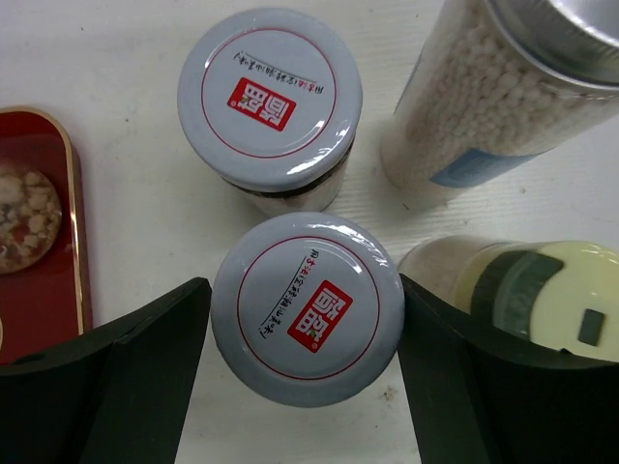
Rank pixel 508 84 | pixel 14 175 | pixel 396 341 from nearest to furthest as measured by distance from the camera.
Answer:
pixel 508 84, pixel 396 341, pixel 14 175

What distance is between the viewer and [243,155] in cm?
12.2

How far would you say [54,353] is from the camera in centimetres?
7.8

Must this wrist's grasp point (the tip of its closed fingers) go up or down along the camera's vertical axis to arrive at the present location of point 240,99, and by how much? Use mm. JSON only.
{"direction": "up", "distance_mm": 63}

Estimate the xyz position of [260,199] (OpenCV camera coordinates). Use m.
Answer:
(-0.020, -0.014, 0.150)

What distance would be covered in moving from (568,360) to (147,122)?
22.9 centimetres

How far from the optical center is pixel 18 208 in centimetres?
20.3

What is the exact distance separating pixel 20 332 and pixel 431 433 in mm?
225

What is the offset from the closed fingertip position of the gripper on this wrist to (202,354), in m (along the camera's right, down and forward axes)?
(-0.055, 0.047, 0.062)

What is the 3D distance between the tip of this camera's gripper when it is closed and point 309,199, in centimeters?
3.6

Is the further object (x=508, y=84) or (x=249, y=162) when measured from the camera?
(x=249, y=162)

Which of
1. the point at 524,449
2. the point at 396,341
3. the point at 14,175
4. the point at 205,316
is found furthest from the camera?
the point at 14,175

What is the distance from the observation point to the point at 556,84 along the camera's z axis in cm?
8.3

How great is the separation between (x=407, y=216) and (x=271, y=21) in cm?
12.8

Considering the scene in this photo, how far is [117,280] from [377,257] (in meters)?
0.165

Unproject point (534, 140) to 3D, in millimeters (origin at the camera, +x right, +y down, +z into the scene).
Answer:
(65, -28, 109)

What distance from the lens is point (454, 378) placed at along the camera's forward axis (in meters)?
0.083

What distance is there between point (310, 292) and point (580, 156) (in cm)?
19.7

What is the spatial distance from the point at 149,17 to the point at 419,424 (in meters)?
0.257

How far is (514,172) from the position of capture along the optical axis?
0.711 ft

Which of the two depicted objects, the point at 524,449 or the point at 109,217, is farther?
the point at 109,217

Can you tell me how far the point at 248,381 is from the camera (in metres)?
0.113

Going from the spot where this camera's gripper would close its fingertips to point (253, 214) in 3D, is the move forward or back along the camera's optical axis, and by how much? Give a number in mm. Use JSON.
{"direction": "forward", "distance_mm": 68}

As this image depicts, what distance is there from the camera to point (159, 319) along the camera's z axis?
0.101 metres

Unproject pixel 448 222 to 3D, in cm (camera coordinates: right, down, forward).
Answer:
(7.8, -0.7, 21.5)

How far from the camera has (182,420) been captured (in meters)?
0.118

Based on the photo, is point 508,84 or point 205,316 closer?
point 508,84
